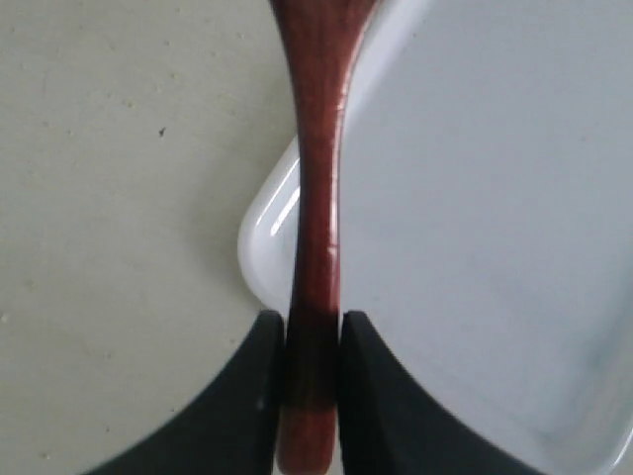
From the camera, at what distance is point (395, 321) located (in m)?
0.226

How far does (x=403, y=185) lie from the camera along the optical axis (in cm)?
23.2

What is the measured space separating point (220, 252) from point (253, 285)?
0.074 feet

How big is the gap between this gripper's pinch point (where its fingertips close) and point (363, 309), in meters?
0.109

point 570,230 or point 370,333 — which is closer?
point 370,333

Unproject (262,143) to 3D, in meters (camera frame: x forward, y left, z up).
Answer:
(0.231, 0.025, 0.035)

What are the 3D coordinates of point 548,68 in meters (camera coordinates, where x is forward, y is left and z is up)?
(0.241, -0.115, 0.073)

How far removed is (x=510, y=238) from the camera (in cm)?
23.3

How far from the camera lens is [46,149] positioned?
0.225m

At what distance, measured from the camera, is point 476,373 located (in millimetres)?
226

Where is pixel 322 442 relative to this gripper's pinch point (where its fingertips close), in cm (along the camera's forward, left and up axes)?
(-1.5, -0.2, -1.6)

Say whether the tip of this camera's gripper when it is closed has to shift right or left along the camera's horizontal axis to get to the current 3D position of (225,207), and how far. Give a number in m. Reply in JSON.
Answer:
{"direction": "left", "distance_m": 0.041}

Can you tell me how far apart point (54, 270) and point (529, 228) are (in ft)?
0.721

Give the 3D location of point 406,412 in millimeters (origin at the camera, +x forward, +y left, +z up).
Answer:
(76, -14, -30)

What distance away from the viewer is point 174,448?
0.064 meters

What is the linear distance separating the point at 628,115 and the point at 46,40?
28.1 centimetres

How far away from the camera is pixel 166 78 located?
23.1 centimetres

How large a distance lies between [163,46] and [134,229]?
8.7 cm

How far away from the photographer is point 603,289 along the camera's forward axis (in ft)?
0.765

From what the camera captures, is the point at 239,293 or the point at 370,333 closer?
the point at 370,333

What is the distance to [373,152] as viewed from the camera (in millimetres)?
233

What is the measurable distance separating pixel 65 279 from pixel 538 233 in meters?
0.219

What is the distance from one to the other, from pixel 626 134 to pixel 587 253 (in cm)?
6.3

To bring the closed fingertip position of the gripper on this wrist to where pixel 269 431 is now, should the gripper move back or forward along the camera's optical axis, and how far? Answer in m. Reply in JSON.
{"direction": "back", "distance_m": 0.042}
